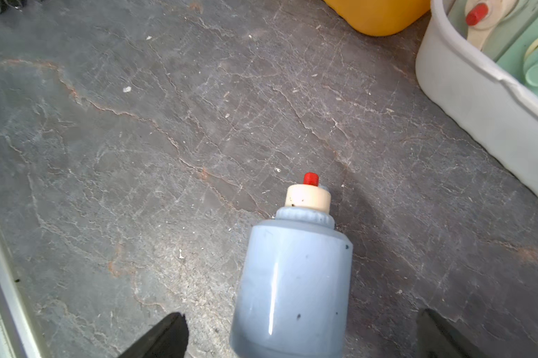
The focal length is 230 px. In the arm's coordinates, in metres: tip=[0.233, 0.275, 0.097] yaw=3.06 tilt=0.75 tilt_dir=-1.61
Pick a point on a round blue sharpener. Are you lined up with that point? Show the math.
Round blue sharpener: pixel (292, 292)
Spot straight below the gripper: (301, 329)
Gap right in the picture ≈ -0.004 m
Gap up in the picture ≈ 0.014 m
Picture right, in the arm's axes = (cos(yaw), sin(yaw)) = (cos(3.06), sin(3.06)) = (-0.997, 0.082)
Picture up, in the arm's axes = (-sin(yaw), cos(yaw)) = (-0.082, -0.997)
Move = gap right * picture right + gap up * picture up = -0.004 * (-0.997, 0.082) + 0.014 * (-0.082, -0.997) = (0.003, -0.014) m
New position = tip + move = (0.233, 0.275) + (0.003, -0.014) = (0.236, 0.261) m
Distance to move = sqrt(0.003^2 + (-0.014)^2) = 0.014 m
Lined up (within 0.02 m)? 0.014 < 0.02, so yes
